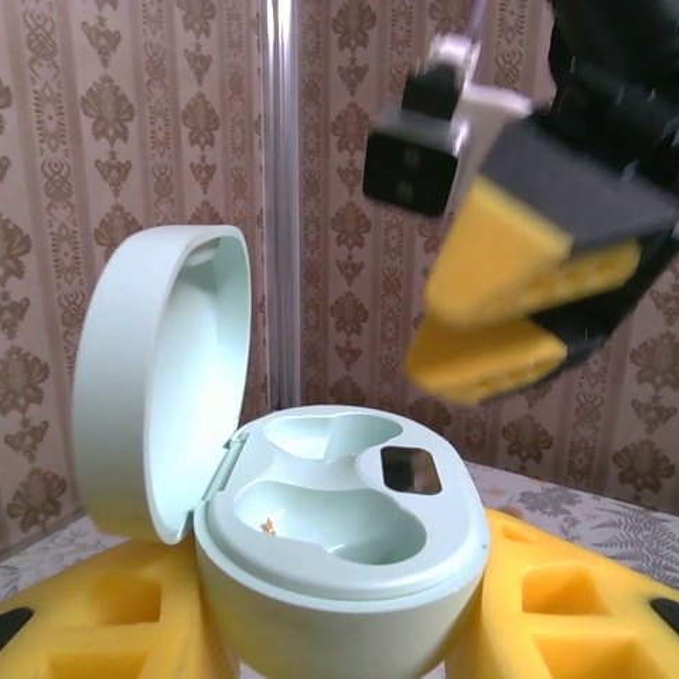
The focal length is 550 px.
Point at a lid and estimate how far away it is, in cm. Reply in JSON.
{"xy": [123, 403], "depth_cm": 5.5}
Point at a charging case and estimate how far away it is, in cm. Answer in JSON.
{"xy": [334, 517], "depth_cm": 7.6}
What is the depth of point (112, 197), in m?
0.622
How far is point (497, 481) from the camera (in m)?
0.680
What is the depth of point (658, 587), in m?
0.064
